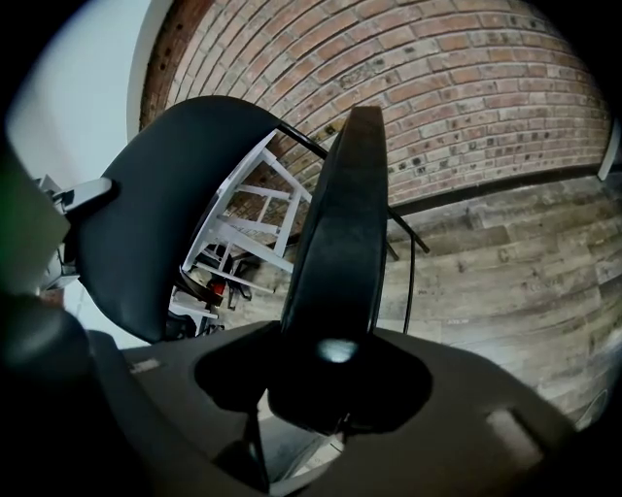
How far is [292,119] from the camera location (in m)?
0.457

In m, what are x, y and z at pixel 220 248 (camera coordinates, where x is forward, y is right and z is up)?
(0.981, -0.685, 0.008)

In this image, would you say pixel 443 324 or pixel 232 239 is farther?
pixel 443 324

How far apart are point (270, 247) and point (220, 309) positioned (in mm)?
1282

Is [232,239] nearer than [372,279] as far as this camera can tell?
No

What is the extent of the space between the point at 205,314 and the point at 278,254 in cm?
200.5

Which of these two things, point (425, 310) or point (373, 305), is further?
point (425, 310)

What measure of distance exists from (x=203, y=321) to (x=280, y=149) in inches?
102.71

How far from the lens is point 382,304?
2.143ft

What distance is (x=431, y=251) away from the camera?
598mm

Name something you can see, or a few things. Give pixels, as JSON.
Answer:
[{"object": "seat", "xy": [165, 214]}]

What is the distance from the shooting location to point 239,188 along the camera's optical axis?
1.787ft

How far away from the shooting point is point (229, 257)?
1.396 metres

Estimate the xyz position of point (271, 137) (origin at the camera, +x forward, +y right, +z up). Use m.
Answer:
(0.478, -0.160, 0.431)

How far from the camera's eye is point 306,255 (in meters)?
0.081

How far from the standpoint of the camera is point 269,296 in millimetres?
1230

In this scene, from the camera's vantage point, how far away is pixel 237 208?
1.002 metres
